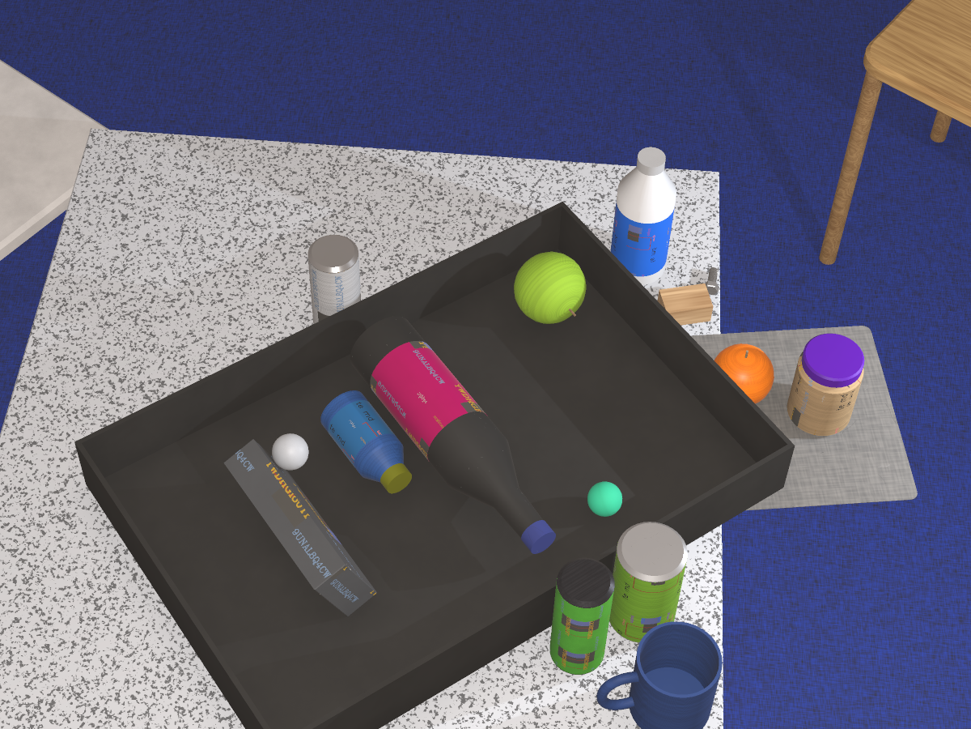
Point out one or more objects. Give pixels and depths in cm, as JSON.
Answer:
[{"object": "block", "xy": [687, 304], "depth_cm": 199.2}, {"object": "can", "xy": [581, 616], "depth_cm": 164.3}]

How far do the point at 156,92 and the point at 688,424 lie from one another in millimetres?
1700

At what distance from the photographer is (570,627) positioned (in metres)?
1.665

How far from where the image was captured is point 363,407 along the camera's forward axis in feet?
6.100

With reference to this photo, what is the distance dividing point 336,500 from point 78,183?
550 mm

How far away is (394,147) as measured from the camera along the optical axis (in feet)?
10.588

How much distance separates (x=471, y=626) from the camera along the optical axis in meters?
1.761

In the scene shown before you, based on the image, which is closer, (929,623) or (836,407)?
(836,407)

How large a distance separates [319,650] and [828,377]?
0.581 metres

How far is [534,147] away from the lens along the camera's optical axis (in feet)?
10.610

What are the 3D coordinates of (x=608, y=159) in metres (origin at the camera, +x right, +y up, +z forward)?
(0.219, 0.366, 3.221)

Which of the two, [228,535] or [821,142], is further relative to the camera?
[821,142]

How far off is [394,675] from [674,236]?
687 mm

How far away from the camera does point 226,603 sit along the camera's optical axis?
1.771 m

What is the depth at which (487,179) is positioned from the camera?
2.137 m

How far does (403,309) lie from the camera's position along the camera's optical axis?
6.452 feet

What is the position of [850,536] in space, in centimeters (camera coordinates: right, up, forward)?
(55.3, -26.1, 274.0)

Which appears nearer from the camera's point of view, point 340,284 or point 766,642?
point 340,284
